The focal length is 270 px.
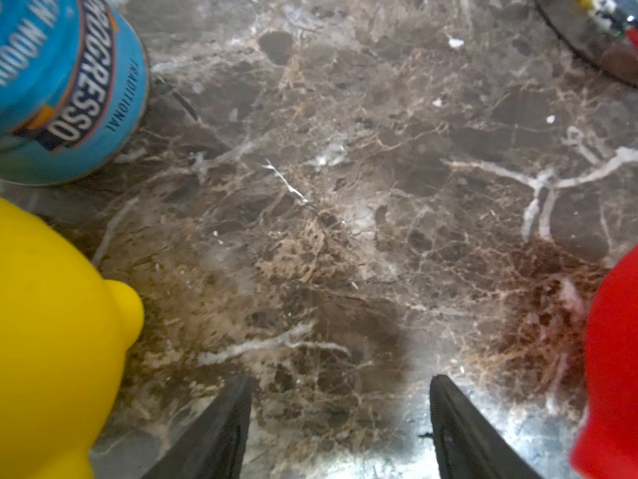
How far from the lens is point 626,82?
0.391 feet

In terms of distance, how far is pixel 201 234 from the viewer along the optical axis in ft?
0.39

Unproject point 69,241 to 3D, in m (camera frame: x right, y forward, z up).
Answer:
(-0.104, 0.120, -0.001)

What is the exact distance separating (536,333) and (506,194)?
0.190 ft

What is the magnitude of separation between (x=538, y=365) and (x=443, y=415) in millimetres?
60

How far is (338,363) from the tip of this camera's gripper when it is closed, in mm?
16

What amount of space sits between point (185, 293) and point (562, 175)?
6.91 inches

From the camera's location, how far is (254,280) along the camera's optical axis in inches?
4.55

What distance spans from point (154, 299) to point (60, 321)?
0.05 m

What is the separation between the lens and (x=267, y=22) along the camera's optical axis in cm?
12.9

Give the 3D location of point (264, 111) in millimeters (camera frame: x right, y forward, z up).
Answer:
(-24, 124, 55)

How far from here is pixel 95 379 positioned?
7.5 centimetres

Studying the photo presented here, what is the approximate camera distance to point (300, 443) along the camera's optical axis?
10.7 centimetres

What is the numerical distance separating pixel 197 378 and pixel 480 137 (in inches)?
6.19

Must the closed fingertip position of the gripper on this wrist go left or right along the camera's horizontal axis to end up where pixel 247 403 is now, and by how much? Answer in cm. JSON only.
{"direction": "left", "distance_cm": 3.2}

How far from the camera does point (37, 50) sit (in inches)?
3.29

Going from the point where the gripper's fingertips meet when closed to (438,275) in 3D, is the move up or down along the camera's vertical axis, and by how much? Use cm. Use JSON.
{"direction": "up", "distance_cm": 3.6}

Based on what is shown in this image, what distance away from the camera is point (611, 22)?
11.0cm

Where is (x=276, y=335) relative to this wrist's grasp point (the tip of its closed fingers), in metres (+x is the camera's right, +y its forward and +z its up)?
(-0.025, 0.018, 0.013)

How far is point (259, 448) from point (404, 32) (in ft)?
0.60

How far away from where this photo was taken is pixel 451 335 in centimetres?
11.0

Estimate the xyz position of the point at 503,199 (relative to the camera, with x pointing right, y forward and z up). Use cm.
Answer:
(8.4, 11.6, 1.7)
